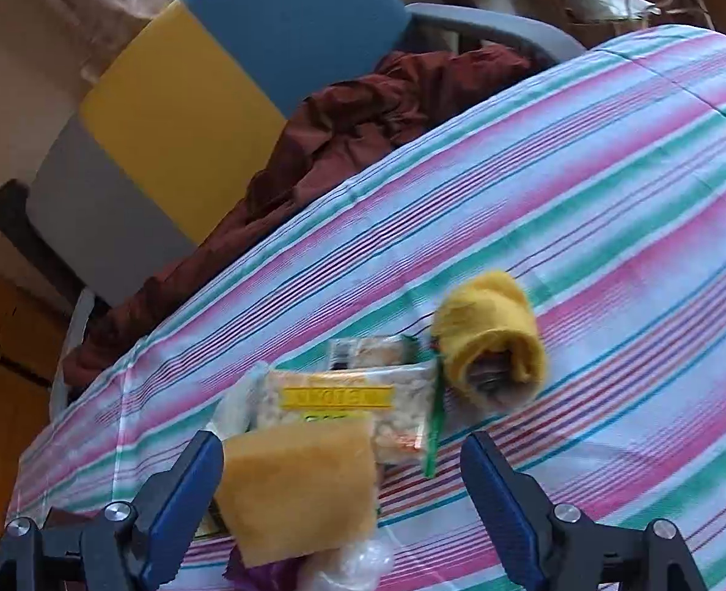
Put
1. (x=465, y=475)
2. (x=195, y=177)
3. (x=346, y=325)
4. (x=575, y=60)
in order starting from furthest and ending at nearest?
(x=195, y=177) → (x=575, y=60) → (x=346, y=325) → (x=465, y=475)

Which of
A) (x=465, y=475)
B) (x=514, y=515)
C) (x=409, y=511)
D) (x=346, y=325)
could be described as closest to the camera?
(x=514, y=515)

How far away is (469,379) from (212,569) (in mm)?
218

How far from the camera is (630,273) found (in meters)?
0.173

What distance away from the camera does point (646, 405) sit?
0.443 ft

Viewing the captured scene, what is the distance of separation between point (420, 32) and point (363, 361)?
31.04 inches

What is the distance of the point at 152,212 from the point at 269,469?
2.917 ft

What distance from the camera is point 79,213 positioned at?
2.567 ft

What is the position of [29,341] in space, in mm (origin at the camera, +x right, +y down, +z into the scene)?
(-1261, 139, 993)

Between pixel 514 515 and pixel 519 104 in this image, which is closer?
pixel 514 515

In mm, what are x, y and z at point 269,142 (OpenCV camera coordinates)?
(-204, -349, 778)

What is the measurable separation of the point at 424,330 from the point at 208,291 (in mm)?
264

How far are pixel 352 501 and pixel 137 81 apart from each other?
0.927m

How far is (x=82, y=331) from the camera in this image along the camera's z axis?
81.7 centimetres

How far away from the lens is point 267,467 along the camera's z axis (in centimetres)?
13.4

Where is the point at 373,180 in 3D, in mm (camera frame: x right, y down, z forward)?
(10, -107, 338)

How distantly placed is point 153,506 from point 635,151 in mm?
327

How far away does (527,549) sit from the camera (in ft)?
0.199

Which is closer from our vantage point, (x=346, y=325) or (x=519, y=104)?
(x=346, y=325)

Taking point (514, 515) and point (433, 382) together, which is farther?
point (433, 382)

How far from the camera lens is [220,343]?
12.74 inches

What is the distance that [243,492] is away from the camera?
132 millimetres

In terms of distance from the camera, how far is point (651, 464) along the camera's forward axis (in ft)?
0.391
